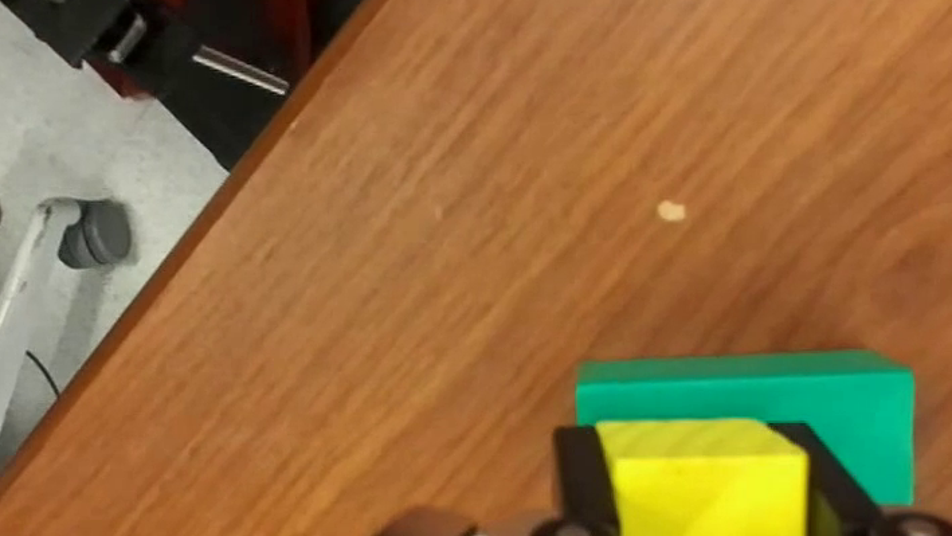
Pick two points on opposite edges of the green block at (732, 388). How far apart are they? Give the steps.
True size ≈ 5.6 cm
Endpoints: (625, 360), (913, 437)
Size in the image = √((913 − 625)² + (437 − 360)²) = 298 px
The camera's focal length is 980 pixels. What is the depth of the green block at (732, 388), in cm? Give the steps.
Distance from the camera = focal length × true size ÷ size in the image = 980 × 5.6 ÷ 298 = 18.4 cm
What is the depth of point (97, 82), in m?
0.920
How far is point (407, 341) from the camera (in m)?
0.212
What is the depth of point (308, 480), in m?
0.220
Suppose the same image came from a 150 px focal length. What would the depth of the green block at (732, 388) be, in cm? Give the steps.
Distance from the camera = focal length × true size ÷ size in the image = 150 × 5.6 ÷ 298 = 2.8 cm
